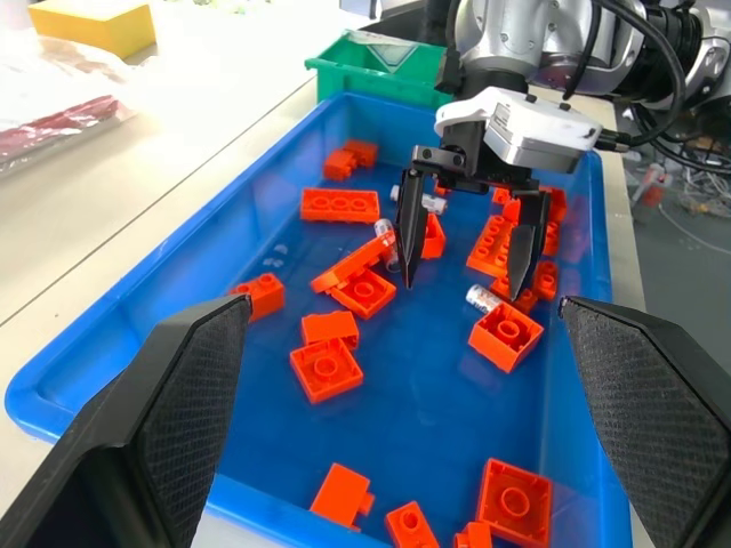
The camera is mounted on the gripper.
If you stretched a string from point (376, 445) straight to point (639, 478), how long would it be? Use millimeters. I'd say 158 millimeters.
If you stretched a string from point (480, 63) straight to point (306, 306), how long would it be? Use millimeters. I'd say 180 millimeters.
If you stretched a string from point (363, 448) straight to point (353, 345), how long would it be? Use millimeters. I'd say 59 millimeters.
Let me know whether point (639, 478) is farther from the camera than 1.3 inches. Yes.
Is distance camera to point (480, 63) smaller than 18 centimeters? No.
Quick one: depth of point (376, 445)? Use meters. Roughly 0.219 meters from the viewpoint.
